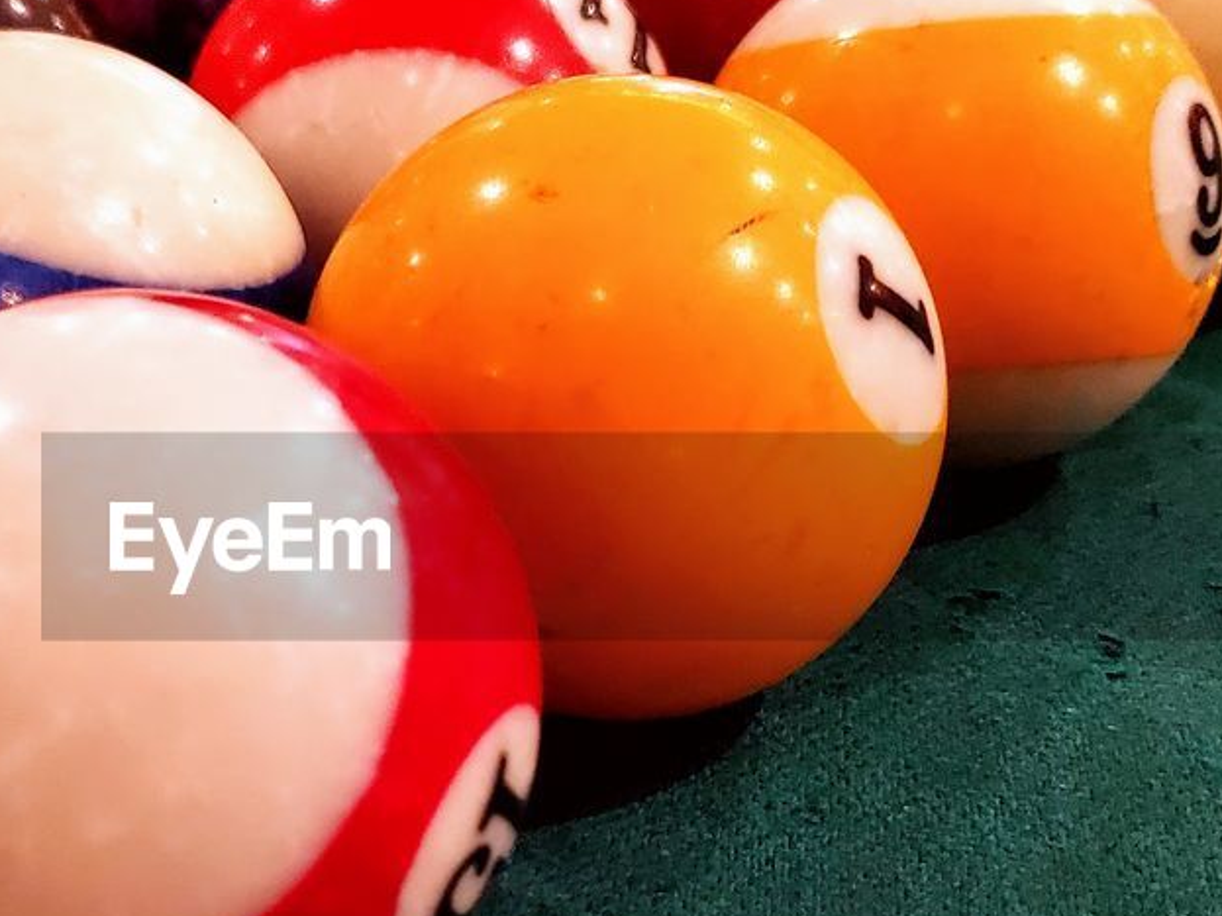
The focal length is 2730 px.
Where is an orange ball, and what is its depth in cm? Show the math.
Pixel: (660, 375)
Opposite edges: (483, 110), (830, 636)
Size in the image = √((830 - 483)² + (636 - 110)²) = 630 px
Actual size ≈ 5.9 cm
Distance from the camera = focal length × actual size / size in the image = 2730 × 5.9 / 630 = 25.6 cm
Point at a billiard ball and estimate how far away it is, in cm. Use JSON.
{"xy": [101, 722], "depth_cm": 21.1}
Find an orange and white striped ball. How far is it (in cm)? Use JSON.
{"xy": [1018, 165], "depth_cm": 28.6}
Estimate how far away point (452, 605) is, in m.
0.225
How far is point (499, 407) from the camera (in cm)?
25.1
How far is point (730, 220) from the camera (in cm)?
25.2
